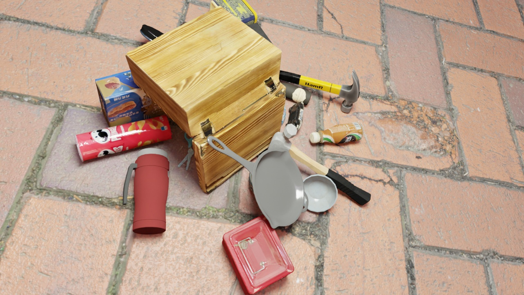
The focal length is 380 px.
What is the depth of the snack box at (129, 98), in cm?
99.9
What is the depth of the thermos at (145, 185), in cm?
91.7
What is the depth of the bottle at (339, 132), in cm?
115.1
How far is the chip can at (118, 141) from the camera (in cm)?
98.0
